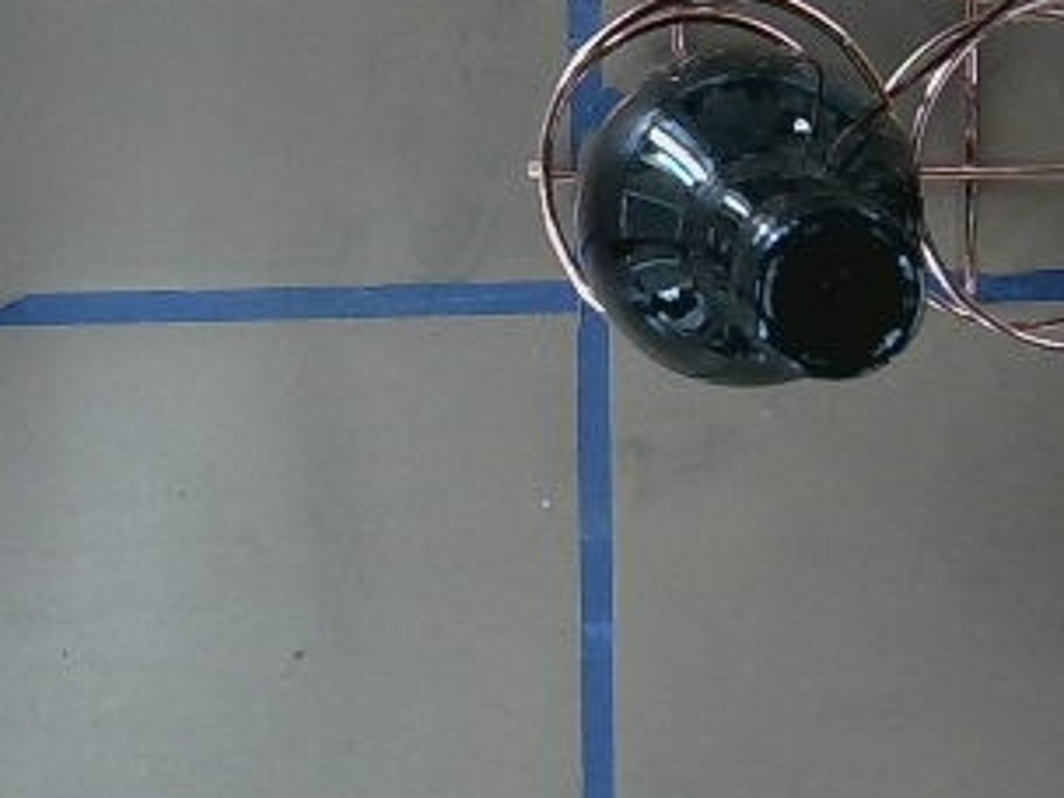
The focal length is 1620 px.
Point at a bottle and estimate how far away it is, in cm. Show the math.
Location: (708, 162)
Opposite edges: (742, 51), (755, 383)
Size in the image = √((755 − 742)² + (383 − 51)²) = 332 px
Real size ≈ 6.9 cm
Distance from the camera = focal length × real size / size in the image = 1620 × 6.9 / 332 = 33.7 cm
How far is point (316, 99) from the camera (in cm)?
48.8
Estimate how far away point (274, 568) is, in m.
0.50
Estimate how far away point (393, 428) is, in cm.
49.5
